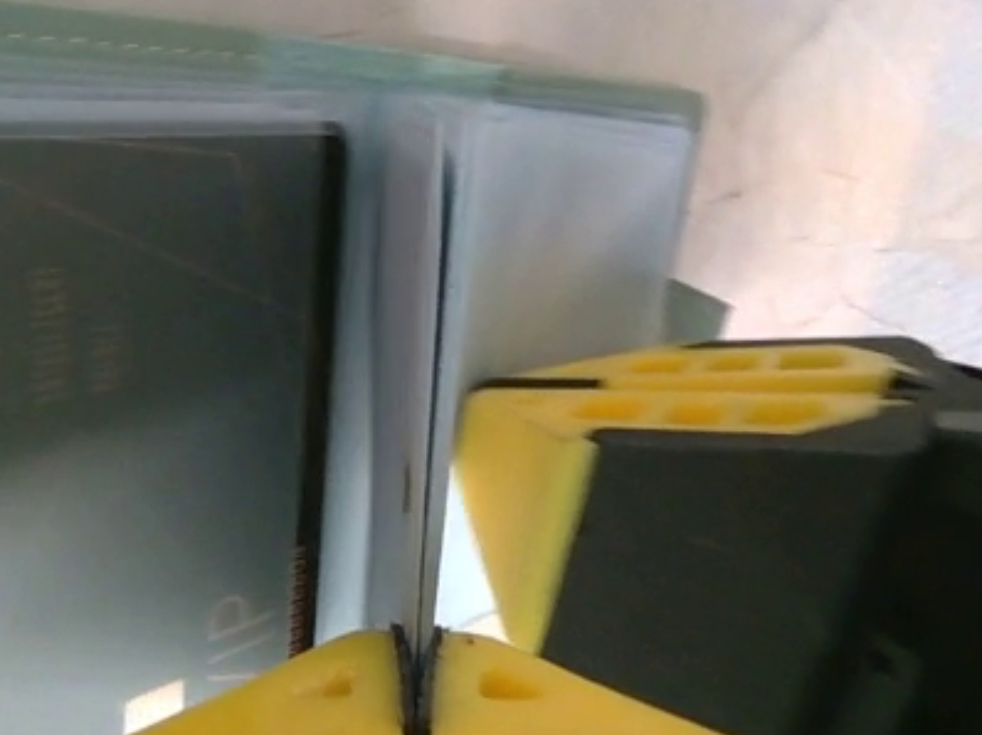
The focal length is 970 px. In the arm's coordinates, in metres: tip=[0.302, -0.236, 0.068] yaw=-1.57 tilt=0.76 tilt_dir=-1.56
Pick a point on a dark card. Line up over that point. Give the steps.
Dark card: at (104, 467)
Where the gripper would land: (145, 472)
Offset right in the image ≈ -0.006 m
Offset up in the image ≈ 0.003 m
Image right, in the arm's axes = (cos(yaw), sin(yaw)) = (cos(-1.57), sin(-1.57)) = (0.001, -1.000)
Image up, in the arm's axes = (-sin(yaw), cos(yaw)) = (1.000, 0.001)
Move = offset right · image right + offset up · image up = -0.006 · (0.001, -1.000) + 0.003 · (1.000, 0.001) = (0.003, 0.006) m
Goal = tip + move = (0.302, -0.236) + (0.003, 0.006) = (0.305, -0.230) m
Length of the move = √(0.003² + 0.006²) = 0.007 m
Lined up before the move (within 0.02 m)? 0.007 < 0.02, so yes
